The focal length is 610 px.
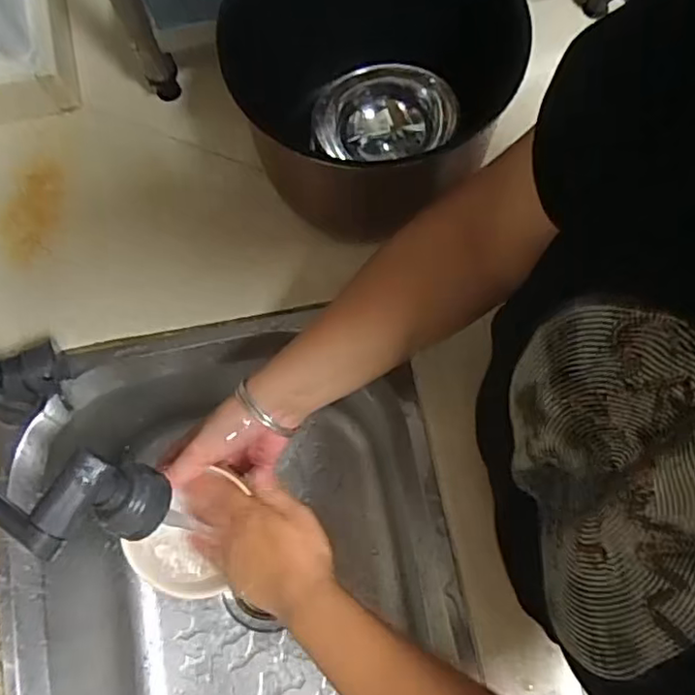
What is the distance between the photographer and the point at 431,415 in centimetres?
54.1

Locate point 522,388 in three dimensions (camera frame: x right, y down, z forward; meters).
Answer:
(0.088, 0.021, 0.303)

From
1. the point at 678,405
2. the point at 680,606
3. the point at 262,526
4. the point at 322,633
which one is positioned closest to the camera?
the point at 680,606

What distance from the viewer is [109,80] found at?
688 millimetres

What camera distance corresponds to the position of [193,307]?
59.3cm

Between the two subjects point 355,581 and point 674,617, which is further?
point 355,581

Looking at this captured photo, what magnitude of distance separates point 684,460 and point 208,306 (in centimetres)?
46.2

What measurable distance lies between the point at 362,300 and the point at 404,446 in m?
0.192

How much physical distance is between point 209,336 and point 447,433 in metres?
0.242

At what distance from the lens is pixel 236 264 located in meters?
0.609

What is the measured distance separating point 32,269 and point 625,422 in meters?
0.580

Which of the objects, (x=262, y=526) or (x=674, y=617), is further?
(x=262, y=526)

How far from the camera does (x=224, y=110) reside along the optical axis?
25.63 inches

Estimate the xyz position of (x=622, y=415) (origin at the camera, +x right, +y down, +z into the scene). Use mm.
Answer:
(117, 30, 256)

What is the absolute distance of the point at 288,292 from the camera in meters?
0.599

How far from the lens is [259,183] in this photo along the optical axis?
62.5 cm

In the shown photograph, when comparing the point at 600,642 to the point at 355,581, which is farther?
the point at 355,581

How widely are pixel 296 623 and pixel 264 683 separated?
31.6 centimetres

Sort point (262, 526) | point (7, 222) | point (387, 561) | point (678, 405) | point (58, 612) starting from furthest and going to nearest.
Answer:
point (387, 561), point (7, 222), point (58, 612), point (262, 526), point (678, 405)

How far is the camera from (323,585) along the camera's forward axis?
1.420 feet

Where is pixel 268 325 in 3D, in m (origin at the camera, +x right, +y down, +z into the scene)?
(-0.075, -0.019, 0.588)

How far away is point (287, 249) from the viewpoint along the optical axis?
0.608 m

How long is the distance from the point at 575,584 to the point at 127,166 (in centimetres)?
57.8
